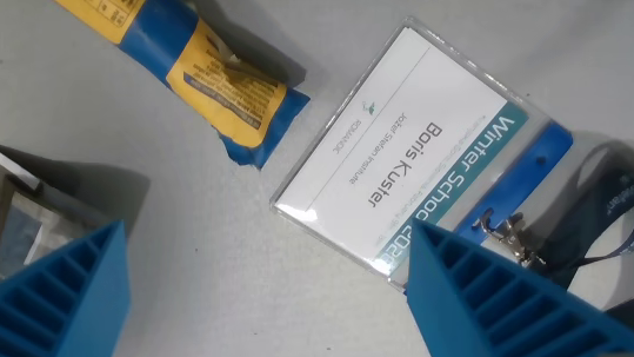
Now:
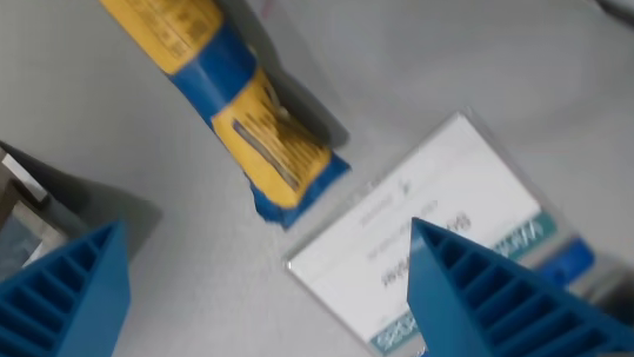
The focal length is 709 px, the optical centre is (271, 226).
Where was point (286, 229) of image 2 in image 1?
[260, 168]
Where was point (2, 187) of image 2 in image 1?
[0, 184]
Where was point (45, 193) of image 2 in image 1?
[38, 181]
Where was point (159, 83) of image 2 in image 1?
[117, 57]
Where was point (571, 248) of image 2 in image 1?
[547, 134]
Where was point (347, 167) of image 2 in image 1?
[307, 100]
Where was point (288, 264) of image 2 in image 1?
[276, 204]
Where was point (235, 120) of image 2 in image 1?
[186, 74]
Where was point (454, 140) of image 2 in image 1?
[407, 54]
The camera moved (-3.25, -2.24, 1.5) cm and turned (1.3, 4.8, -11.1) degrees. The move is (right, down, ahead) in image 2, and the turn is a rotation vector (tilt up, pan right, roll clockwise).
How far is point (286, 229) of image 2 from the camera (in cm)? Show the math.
In image 1: (260, 168)
Lens distortion: small
Without the rotation = (260, 168) rotated by (-1.3, -4.8, 11.1) degrees = (211, 177)
Disparity in x = 211 − 286 = -75 px
Pixels from centre = 211 − 271 = -60 px
Depth = (focal length × move right − pixels from centre × move ahead) ÷ disparity = (709 × (-3.25) − (-60) × 1.5) ÷ (-75) = (-2304.25 − (-90)) ÷ (-75) = -2214.25 ÷ (-75) = 29.5 cm
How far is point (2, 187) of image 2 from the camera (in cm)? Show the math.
In image 1: (0, 184)
Lens distortion: small
Without the rotation = (0, 184) rotated by (-1.3, -4.8, 11.1) degrees = (-57, 140)
Disparity in x = -57 − 2 = -59 px
Pixels from centre = -57 − 271 = -328 px
Depth = (focal length × move right − pixels from centre × move ahead) ÷ disparity = (709 × (-3.25) − (-328) × 1.5) ÷ (-59) = (-2304.25 − (-492)) ÷ (-59) = -1812.25 ÷ (-59) = 30.7 cm
